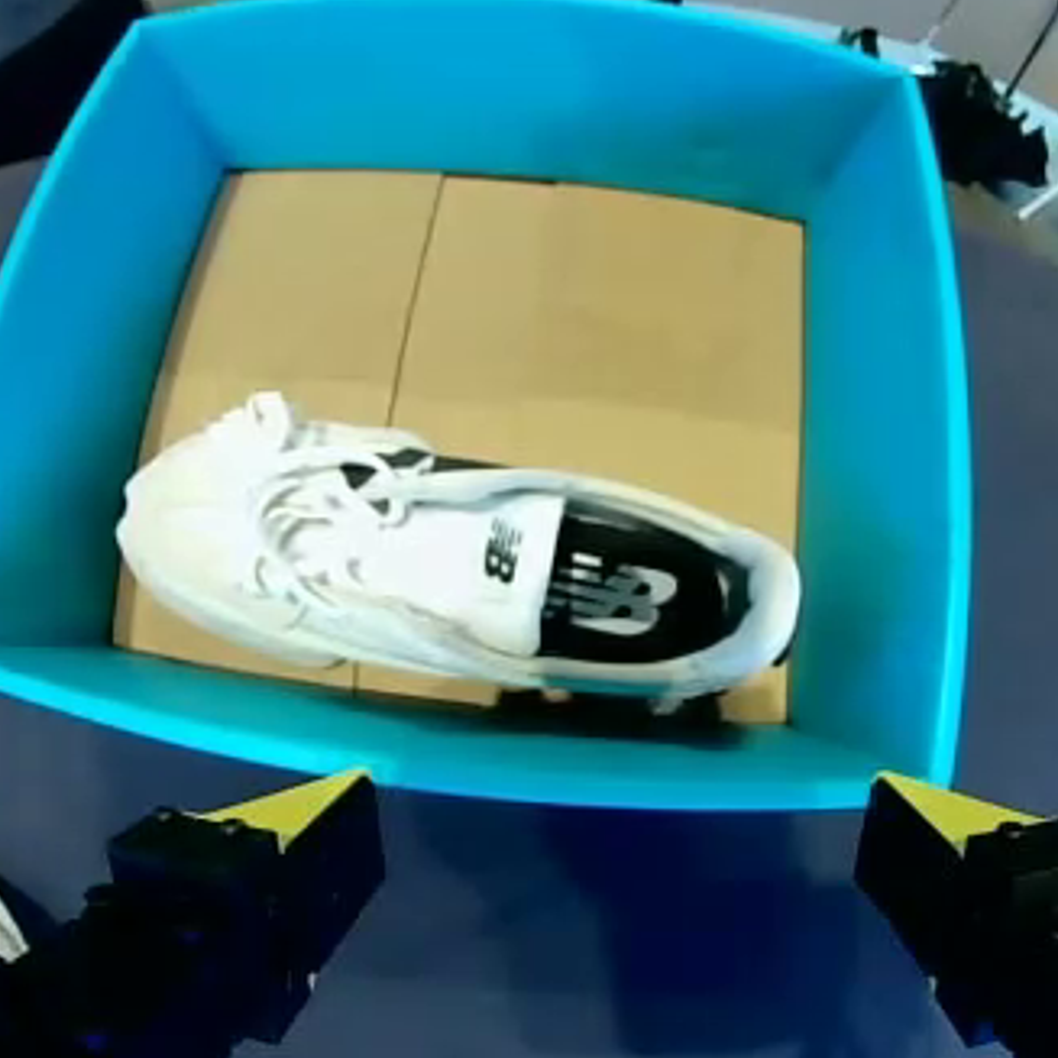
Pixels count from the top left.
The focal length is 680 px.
Measuring each object's horizontal distance from the right edge of the image, which is closer, the white tongue or the black insole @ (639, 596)?
The black insole.
If the white tongue is dragged toward the black insole, which side of the white tongue leads, left or right?
Right.
If the shoebox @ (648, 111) tows the sneaker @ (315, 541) behind it, which way is the pair heading in the image, right or left?
Right.
Which side should I shove the sneaker from, left or right, so it slides out of the frame across the closer side edge?
Right.
Turn the image upside down: which of the sneaker or the shoebox would now appear lower?
The shoebox.
